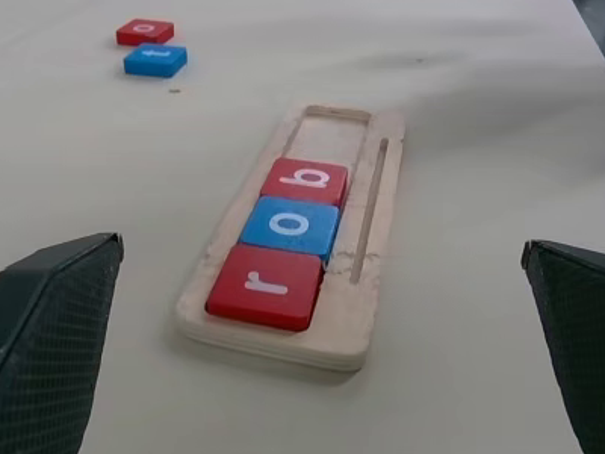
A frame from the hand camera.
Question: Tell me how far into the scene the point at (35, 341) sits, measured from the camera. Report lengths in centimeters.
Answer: 6.8 cm

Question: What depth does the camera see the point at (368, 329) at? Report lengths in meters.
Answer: 0.202 m

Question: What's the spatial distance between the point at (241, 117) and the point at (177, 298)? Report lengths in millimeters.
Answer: 155 mm

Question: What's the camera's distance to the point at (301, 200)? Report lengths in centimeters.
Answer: 25.0 cm

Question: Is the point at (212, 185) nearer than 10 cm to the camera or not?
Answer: no

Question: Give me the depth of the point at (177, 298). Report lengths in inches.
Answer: 8.7 in

